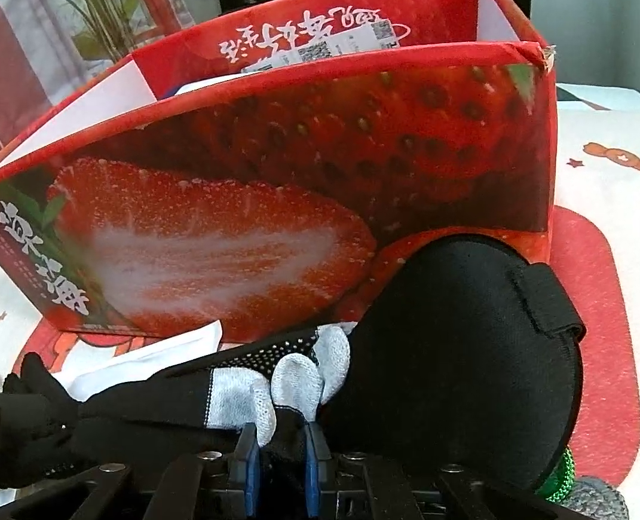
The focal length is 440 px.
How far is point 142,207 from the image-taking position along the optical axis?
169 mm

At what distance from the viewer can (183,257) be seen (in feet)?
0.604

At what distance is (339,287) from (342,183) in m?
0.049

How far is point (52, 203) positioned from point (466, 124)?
176mm

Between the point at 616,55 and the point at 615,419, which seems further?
the point at 616,55

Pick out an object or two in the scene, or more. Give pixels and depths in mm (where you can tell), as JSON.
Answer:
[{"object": "grey scrubber", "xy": [599, 501], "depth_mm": 89}, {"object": "box", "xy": [306, 202], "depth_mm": 148}, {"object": "black padded eye mask", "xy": [461, 363]}, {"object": "cuff", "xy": [134, 416]}]

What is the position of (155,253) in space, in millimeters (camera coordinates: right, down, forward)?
(-72, -4, 188)

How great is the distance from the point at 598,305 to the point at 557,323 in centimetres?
10.8

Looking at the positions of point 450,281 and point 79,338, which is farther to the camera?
point 79,338

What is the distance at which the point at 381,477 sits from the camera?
79 mm

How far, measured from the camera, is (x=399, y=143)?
0.405ft

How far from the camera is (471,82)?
104mm

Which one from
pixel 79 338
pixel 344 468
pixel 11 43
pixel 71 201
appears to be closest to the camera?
pixel 344 468

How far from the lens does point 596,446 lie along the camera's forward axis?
136 mm

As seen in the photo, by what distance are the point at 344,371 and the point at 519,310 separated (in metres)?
0.058

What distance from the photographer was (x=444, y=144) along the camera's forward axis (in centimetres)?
12.0

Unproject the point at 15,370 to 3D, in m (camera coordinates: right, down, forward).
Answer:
(-0.225, 0.074, 0.268)

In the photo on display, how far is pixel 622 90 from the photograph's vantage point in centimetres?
36.2
